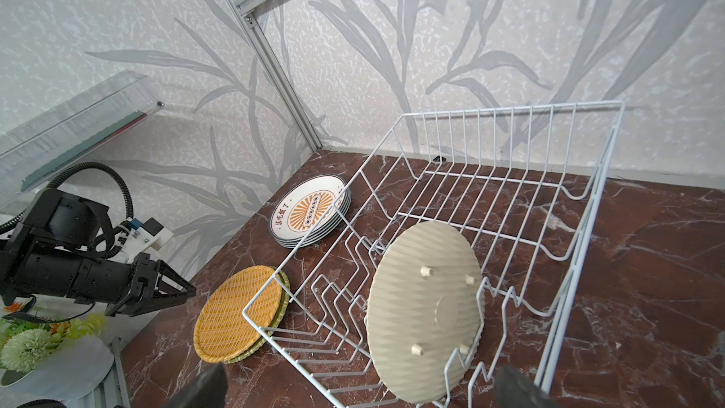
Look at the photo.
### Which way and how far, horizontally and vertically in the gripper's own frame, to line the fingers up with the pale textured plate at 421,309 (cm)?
right 6.1; down 10.5

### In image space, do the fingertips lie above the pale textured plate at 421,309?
no

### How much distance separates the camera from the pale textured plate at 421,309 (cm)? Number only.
26.9

